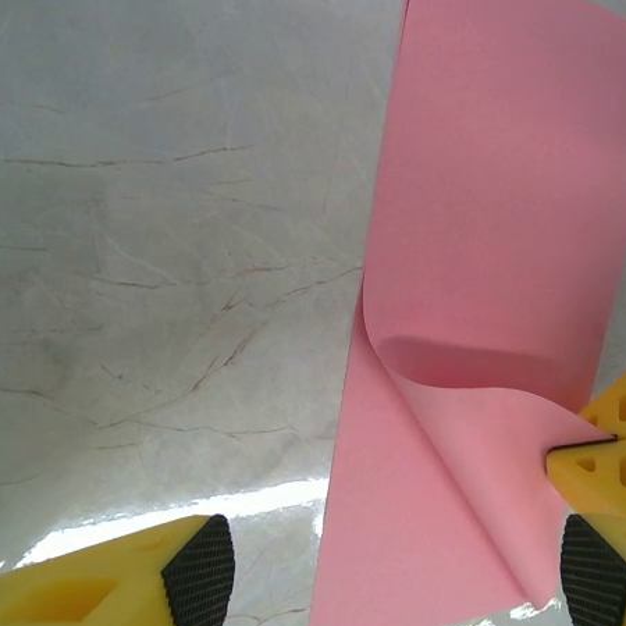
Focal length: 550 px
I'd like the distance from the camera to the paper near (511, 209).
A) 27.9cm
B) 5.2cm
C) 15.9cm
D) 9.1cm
C) 15.9cm
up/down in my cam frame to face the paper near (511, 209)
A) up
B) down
A) up
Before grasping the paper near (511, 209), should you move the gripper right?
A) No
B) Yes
B) Yes
